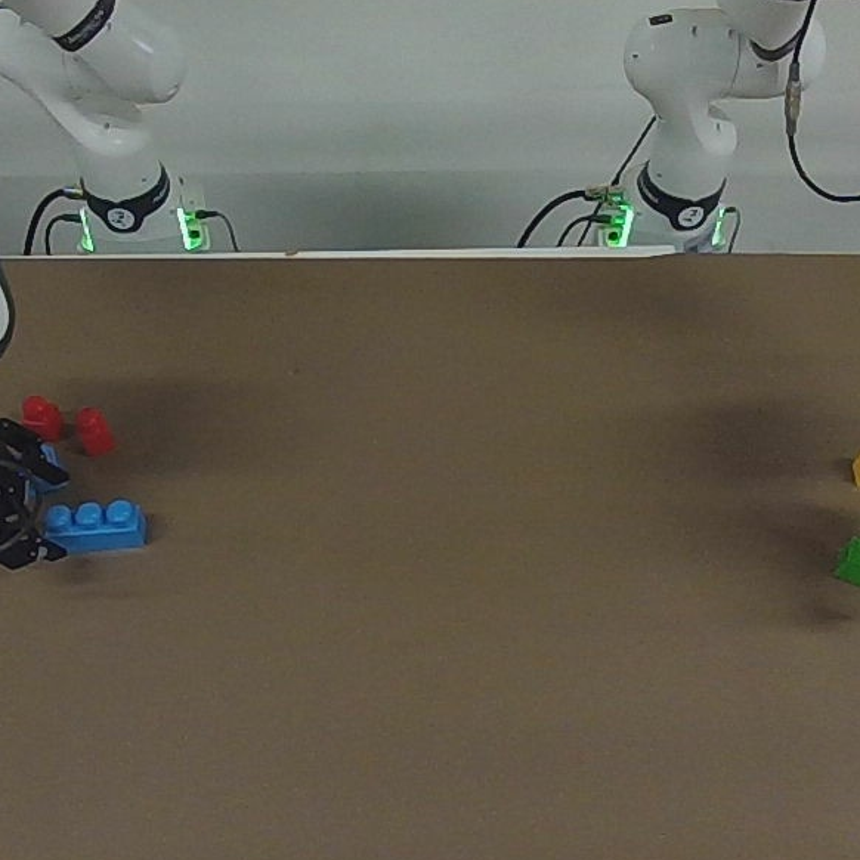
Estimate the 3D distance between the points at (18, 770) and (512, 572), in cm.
51.6
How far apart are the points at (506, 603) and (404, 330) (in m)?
0.396
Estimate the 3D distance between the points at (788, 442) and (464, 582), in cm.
43.0
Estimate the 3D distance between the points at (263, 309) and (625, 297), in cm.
48.0
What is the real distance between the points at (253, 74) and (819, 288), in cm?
108.8
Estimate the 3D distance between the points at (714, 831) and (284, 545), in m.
0.504
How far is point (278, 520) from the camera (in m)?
1.003
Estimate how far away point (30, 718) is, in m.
0.869
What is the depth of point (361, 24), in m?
1.631
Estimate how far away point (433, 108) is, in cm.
177.9
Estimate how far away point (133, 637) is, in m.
0.921
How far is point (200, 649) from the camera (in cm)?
91.7
